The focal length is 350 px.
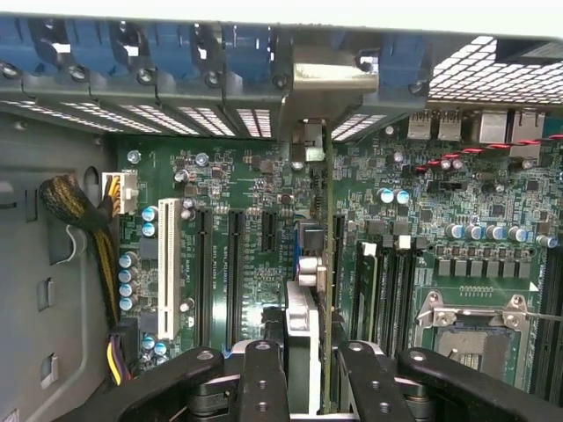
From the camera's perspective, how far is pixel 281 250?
8.65 inches

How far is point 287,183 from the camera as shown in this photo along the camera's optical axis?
0.22 m

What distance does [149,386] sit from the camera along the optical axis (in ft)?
0.28

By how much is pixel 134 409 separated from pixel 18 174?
0.381 feet

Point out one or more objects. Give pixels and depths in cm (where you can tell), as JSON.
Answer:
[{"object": "gpu", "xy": [327, 263]}, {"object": "blue clips", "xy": [250, 52], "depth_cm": 9.1}, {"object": "square processor socket", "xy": [475, 331], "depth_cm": 22.4}, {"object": "long black connectors", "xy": [203, 273], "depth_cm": 21.8}]

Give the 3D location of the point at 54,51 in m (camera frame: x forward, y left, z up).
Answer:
(0.097, 0.064, 0.047)

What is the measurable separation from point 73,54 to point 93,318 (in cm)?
16.4

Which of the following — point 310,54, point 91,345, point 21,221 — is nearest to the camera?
point 310,54

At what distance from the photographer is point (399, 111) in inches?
4.46

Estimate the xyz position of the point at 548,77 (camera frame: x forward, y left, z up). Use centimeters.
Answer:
(13.6, -10.6, 5.4)

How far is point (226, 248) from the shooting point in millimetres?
219

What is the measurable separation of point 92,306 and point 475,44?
225 millimetres

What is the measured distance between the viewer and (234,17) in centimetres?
6.3

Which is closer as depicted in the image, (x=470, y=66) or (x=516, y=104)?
(x=470, y=66)

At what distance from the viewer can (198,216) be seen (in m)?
0.21

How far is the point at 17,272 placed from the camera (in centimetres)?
14.3

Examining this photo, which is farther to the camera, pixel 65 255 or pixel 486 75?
pixel 65 255

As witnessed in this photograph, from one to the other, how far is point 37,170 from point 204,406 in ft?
0.42
